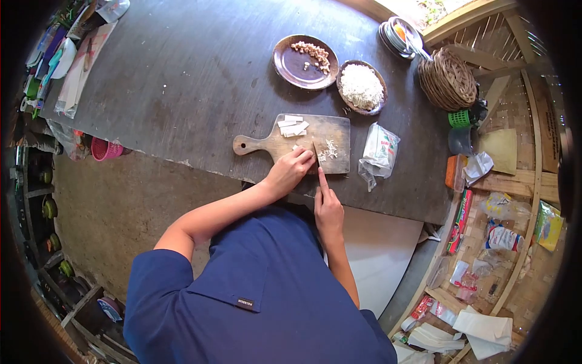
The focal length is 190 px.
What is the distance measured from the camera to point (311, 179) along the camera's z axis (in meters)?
0.524

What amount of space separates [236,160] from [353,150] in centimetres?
33.6

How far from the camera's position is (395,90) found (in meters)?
0.559

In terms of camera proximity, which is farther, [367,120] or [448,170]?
[448,170]

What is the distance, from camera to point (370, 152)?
0.518 m

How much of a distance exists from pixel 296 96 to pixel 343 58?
22.3cm

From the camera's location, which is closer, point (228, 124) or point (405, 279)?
point (228, 124)

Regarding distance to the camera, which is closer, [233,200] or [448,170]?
[233,200]

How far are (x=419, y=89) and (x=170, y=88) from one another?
0.913 metres

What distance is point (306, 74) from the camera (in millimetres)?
477

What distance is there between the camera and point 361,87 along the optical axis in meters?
0.479

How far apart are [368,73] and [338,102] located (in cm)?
15.5

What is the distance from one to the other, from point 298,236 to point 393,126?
0.484 metres

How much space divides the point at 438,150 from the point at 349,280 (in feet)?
2.207

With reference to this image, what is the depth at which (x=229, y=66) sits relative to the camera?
0.442 m

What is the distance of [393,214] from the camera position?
601 millimetres

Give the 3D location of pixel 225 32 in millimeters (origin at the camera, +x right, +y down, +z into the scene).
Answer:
(-196, -438, 422)

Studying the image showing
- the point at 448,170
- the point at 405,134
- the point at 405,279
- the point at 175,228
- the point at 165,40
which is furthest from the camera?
the point at 405,279

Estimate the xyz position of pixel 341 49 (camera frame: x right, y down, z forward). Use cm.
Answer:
(17.6, -42.1, 49.9)

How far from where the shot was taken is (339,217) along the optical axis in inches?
17.61

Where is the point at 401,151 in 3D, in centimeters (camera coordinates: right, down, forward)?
(39.8, -8.5, 57.1)

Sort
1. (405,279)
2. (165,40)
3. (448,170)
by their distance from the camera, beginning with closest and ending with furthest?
(165,40) → (448,170) → (405,279)

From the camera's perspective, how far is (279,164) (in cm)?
43.1
